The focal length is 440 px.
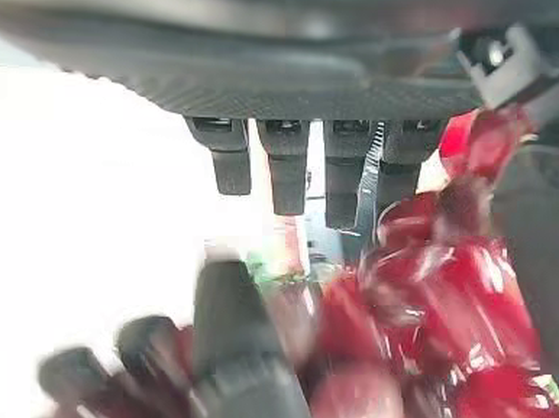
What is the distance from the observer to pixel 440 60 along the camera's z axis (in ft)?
0.213

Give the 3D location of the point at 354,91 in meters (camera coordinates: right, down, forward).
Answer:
(0.013, -0.020, 0.076)

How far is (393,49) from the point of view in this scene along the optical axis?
0.062 meters

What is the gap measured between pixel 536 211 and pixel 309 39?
4.8cm

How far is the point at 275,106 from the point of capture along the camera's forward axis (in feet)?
0.285

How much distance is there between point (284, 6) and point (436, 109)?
0.041 m

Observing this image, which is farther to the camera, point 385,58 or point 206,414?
point 206,414

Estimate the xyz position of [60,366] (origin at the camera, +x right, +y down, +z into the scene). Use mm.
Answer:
(-54, 39, 109)

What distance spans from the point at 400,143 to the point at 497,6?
0.239 ft

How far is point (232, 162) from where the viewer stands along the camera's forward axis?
0.154 meters

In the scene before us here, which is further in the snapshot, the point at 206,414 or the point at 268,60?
the point at 206,414

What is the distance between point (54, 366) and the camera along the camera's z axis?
10.8 cm

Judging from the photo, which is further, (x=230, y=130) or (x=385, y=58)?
(x=230, y=130)

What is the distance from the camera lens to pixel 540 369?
0.103 m

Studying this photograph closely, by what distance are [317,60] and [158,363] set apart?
0.088 meters

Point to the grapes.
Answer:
(443, 307)

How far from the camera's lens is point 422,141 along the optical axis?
0.403ft

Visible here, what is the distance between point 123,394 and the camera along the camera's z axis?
111 mm
